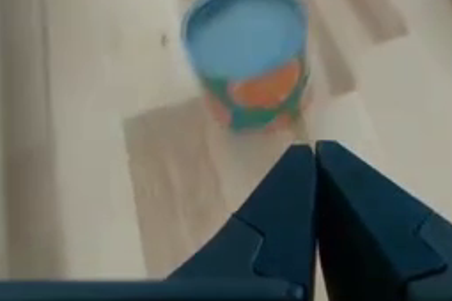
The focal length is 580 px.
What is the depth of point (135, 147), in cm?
32.3
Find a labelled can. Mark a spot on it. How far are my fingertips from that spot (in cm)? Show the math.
Where the fingertips would meet: pixel (310, 168), depth ≈ 11.0 cm
Labelled can: pixel (245, 23), depth ≈ 29.8 cm
Ahead = object depth − fingertip depth = 29.8 − 11.0 = 18.8 cm
Right of the fingertips ≈ -1.6 cm
Down from the fingertips ≈ -4.2 cm
Straight-line distance = √(ahead² + right² + down²) = √(18.8² + (-1.6)² + (-4.2)²) = 19.3 cm
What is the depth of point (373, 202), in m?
0.08
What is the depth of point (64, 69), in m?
0.36
